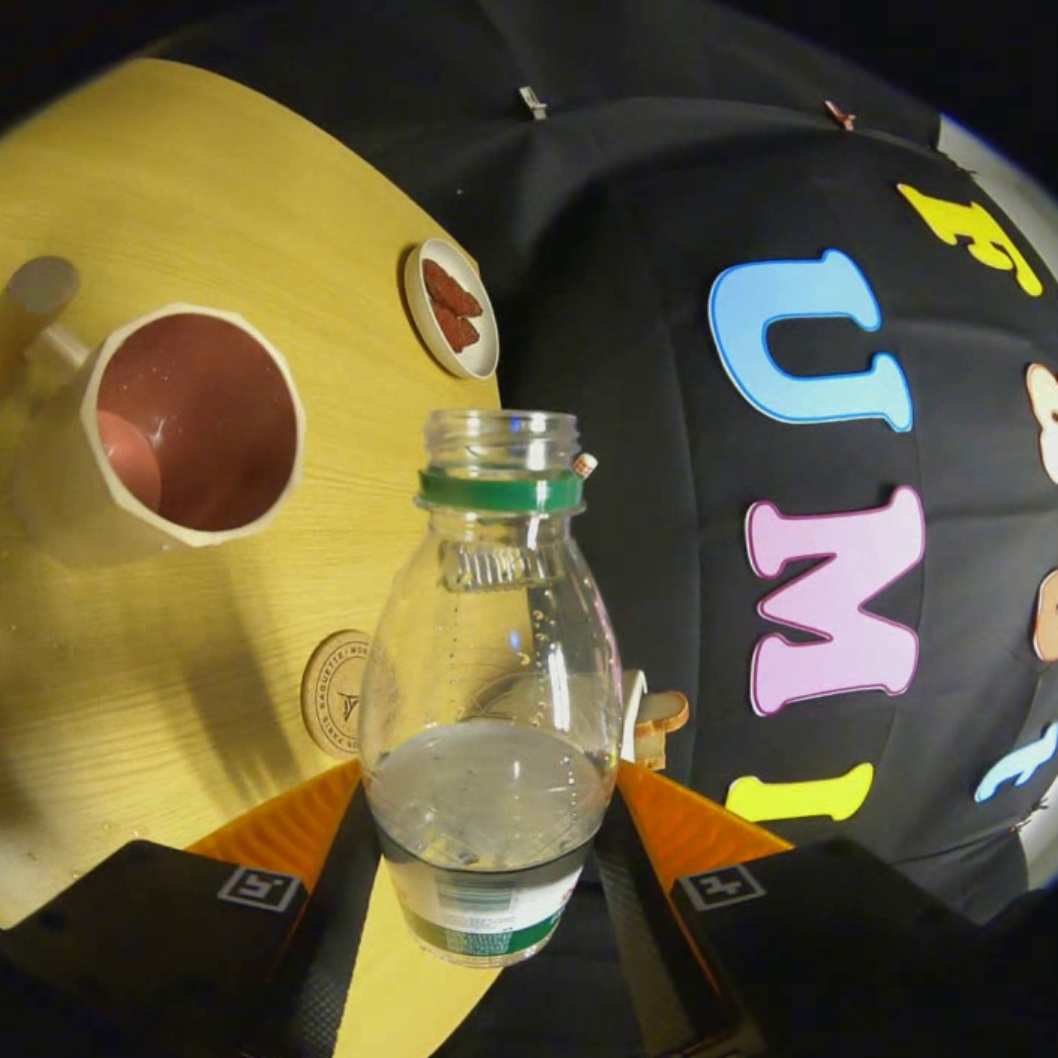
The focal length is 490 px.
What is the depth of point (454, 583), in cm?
9.2
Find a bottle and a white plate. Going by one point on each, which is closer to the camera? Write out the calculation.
Bottle: pixel (490, 684), depth ≈ 9.2 cm
White plate: pixel (477, 357), depth ≈ 57.6 cm
Depths: 9.2 < 57.6
Closer: bottle
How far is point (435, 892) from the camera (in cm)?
9.8
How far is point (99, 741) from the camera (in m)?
0.13
